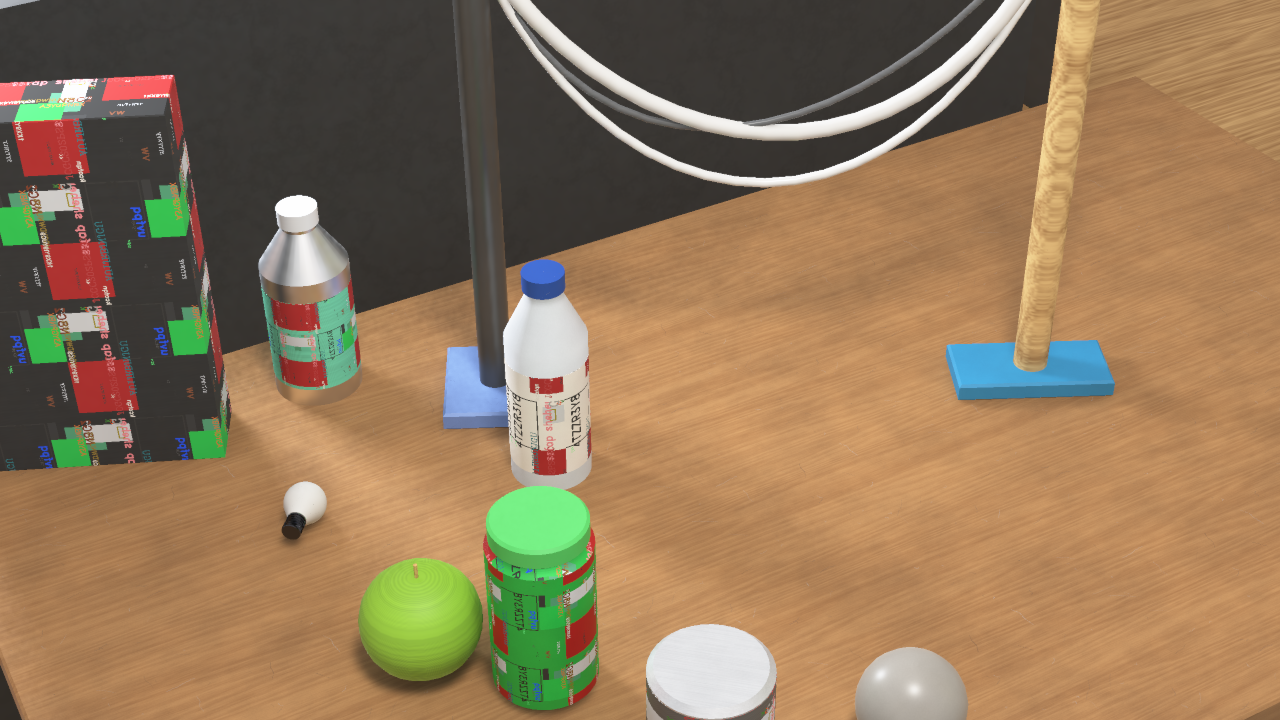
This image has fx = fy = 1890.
Question: Let me know the depth of the bulb near 302,508.
Answer: 1.31 m.

Question: Depth estimate for the jar near 542,597, please.
Answer: 1.12 m.

Question: Give me the depth of point 490,238.
Answer: 1.36 m.

Question: distance from camera to the bottle near 547,382?
Answer: 1.30 m.

